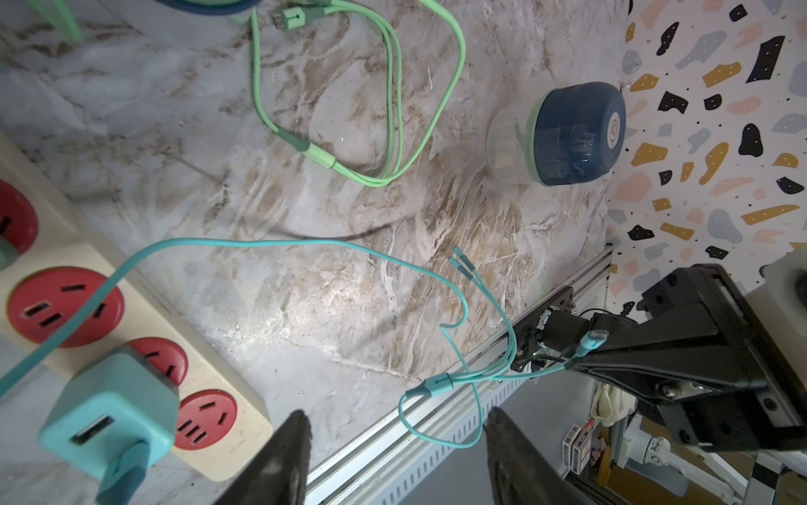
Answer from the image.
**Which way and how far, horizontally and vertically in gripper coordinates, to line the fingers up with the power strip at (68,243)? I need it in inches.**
5.9 in left, 1.5 in up.

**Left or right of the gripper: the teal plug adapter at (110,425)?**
Left.

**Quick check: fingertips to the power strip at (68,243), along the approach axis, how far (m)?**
0.057 m.

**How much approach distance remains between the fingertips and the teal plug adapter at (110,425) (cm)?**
1.1 cm.

